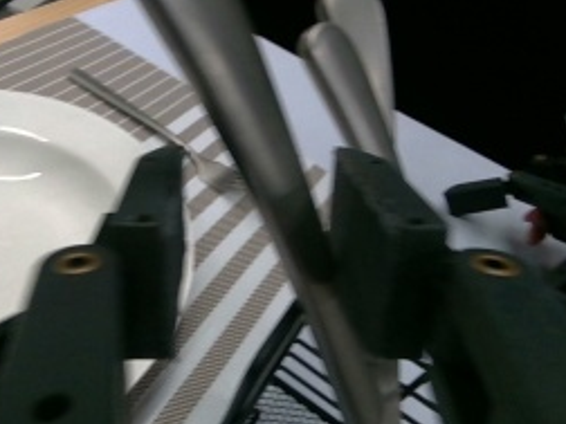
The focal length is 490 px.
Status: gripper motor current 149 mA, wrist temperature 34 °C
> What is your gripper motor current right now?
149 mA
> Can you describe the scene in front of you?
I'm looking down at a table setting, with a round white plate on the left and a fork on a striped mat next to it. Several long, shiny utensil handles rise close to my dark gripper fingers, and one passes between them. The background at the upper right is very dark.
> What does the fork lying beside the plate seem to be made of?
Silvery metal
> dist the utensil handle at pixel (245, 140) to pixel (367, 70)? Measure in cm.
6.5 cm
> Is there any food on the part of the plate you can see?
No, the visible part of the plate is empty.
